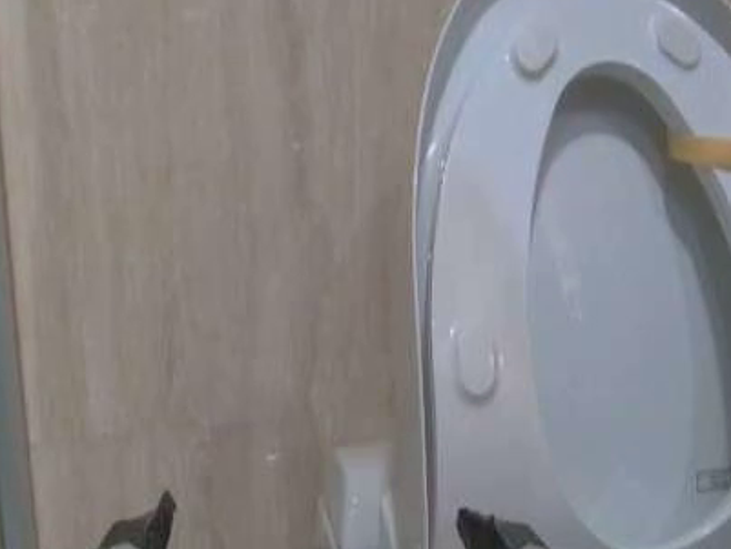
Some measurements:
Query: The point at x=232, y=356 is how far from the camera in m?
Result: 0.709 metres
Query: The point at x=374, y=150 is further than the point at x=19, y=380 by how much in m?
Result: 0.134 metres
Query: closest to cam between the point at x=374, y=93 and the point at x=609, y=17?
Result: The point at x=609, y=17
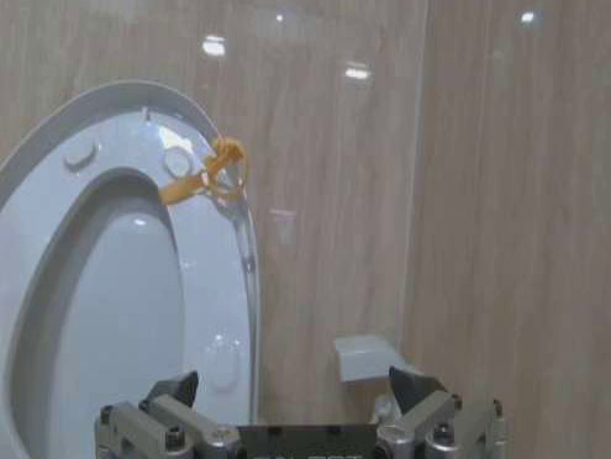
Query: The point at x=203, y=331 is how far from the camera in m?
Result: 0.459 metres
Query: The point at x=336, y=244 is further than the point at x=517, y=47 by how much in m?
Result: 0.306 metres
Query: closest to cam between the point at x=575, y=330 and the point at x=79, y=416?
Result: The point at x=575, y=330
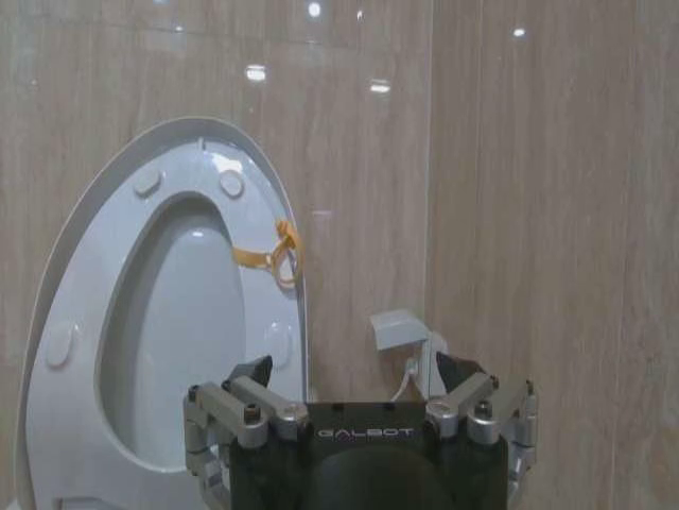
Query: The point at x=137, y=479 is how far from the camera in m?
Result: 0.454 metres
Query: The point at x=550, y=273 is further than the point at x=651, y=254 by how much in m?
Result: 0.120 metres
Query: closest to cam between the point at x=464, y=295 and the point at x=373, y=231?
Result: The point at x=464, y=295
